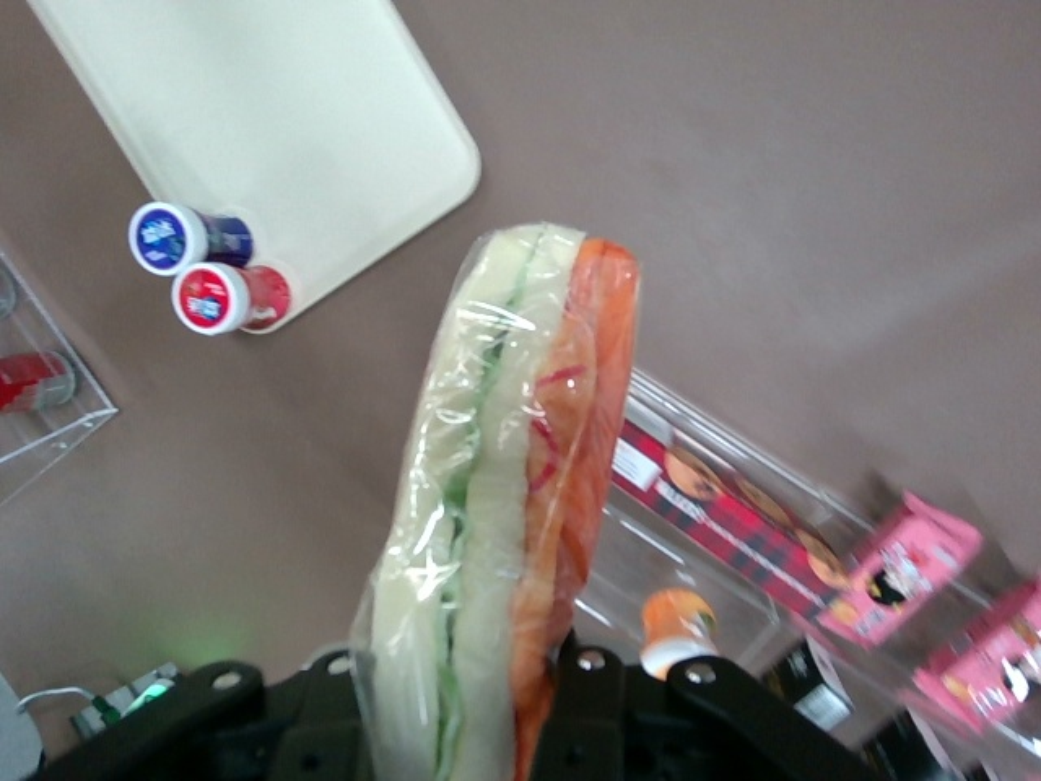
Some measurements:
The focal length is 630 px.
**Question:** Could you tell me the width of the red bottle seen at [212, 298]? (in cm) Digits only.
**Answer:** 4.9

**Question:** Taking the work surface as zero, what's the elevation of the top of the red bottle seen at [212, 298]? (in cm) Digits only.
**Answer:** 8.4

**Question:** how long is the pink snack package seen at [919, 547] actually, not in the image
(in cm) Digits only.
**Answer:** 11.6

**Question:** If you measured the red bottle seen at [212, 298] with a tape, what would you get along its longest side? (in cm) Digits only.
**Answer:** 9.3

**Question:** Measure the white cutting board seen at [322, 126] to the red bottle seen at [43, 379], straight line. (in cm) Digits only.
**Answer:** 34.4

